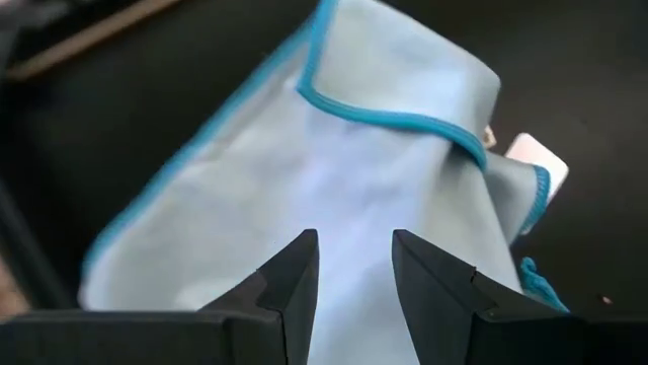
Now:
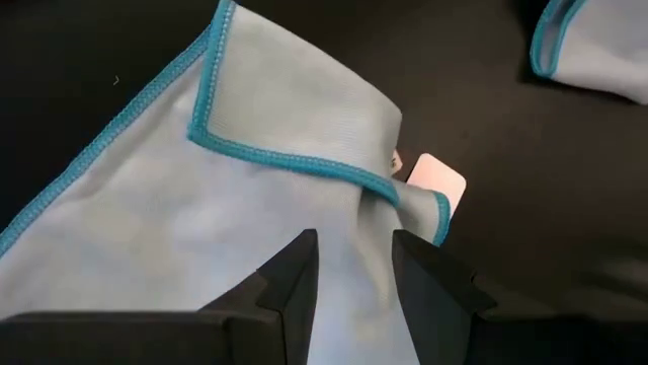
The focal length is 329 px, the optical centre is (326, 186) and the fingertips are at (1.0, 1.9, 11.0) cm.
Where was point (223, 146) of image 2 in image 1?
[327, 105]
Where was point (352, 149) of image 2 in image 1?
[444, 108]
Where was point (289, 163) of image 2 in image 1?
[384, 120]
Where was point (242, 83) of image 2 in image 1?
[347, 50]
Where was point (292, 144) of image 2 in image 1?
[388, 104]
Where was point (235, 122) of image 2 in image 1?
[338, 83]
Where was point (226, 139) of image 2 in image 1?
[330, 98]
